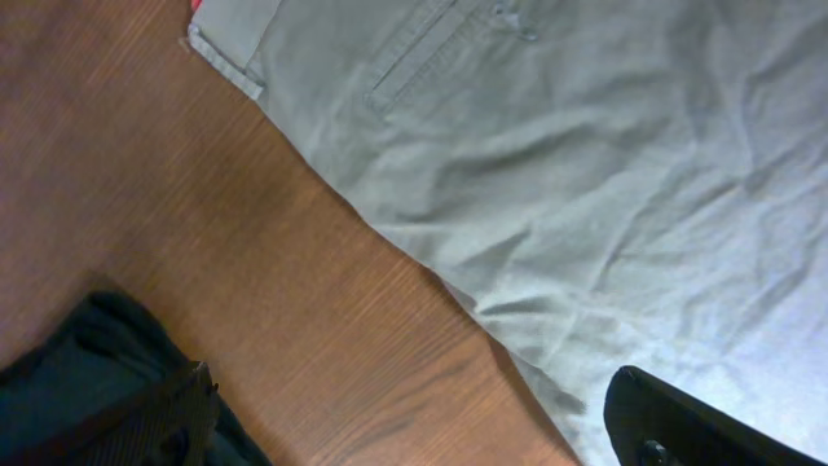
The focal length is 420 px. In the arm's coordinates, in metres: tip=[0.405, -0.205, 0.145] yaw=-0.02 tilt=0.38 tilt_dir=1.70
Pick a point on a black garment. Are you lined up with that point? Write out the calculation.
Black garment: at (110, 354)
Going straight down, the gripper lands at: (427, 277)
Error right in the picture ≈ -0.201 m
Error up in the picture ≈ -0.053 m
Picture right, in the arm's axes = (cos(yaw), sin(yaw)) = (cos(-0.02), sin(-0.02)) = (1.000, -0.020)
Picture up, in the arm's axes = (-sin(yaw), cos(yaw)) = (0.020, 1.000)
Move = error right * picture right + error up * picture up = -0.201 * (1.000, -0.020) + (-0.053) * (0.020, 1.000) = (-0.202, -0.049) m
New position = tip + move = (0.405, -0.205) + (-0.202, -0.049) = (0.203, -0.254) m
Distance to move = sqrt((-0.202)^2 + (-0.049)^2) = 0.208 m
Lined up (within 0.02 m)? 0.208 >= 0.02, so no
